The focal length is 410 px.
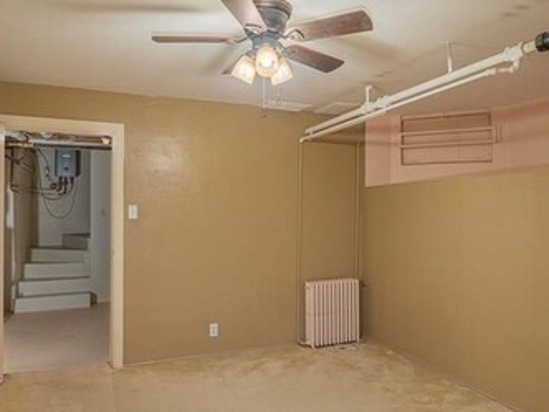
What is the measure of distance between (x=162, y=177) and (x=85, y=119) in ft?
2.63

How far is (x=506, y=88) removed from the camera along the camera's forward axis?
3.26m

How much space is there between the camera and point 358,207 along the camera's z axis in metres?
4.52

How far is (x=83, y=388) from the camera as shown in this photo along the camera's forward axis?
3181mm

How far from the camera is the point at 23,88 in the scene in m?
3.33

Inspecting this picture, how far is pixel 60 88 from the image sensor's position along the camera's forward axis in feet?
11.2

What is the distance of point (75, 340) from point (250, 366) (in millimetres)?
2146

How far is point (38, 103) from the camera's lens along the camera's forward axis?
3354mm

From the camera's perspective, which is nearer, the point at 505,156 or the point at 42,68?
the point at 42,68

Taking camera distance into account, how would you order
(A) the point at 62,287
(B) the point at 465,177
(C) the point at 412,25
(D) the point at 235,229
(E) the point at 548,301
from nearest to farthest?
1. (C) the point at 412,25
2. (E) the point at 548,301
3. (B) the point at 465,177
4. (D) the point at 235,229
5. (A) the point at 62,287

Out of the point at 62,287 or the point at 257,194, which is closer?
the point at 257,194

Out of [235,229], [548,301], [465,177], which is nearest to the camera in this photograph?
[548,301]

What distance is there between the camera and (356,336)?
432 cm

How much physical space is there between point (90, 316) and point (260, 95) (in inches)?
154

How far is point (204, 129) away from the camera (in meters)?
3.86

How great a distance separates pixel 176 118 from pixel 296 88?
115 cm

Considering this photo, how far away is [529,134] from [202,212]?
3033 millimetres

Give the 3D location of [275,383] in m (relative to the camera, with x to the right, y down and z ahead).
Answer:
(0.01, 1.43, 3.29)

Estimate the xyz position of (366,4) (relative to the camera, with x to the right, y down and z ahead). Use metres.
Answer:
(0.45, -0.99, 2.01)

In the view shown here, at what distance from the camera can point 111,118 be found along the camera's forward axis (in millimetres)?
3542

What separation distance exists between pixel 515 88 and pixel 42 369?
15.1 feet

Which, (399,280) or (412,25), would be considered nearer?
(412,25)

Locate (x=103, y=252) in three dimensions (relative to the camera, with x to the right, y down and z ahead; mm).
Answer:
(-2758, 744, 6552)
